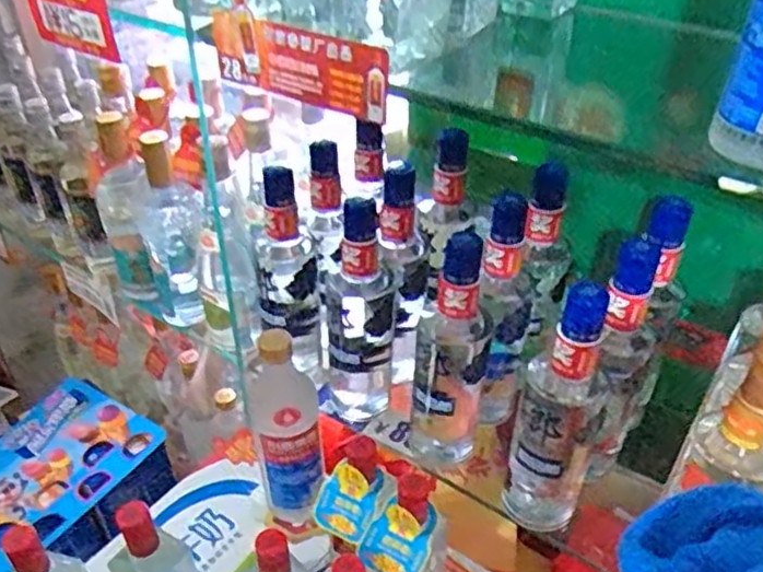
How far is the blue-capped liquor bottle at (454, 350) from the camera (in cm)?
69.5
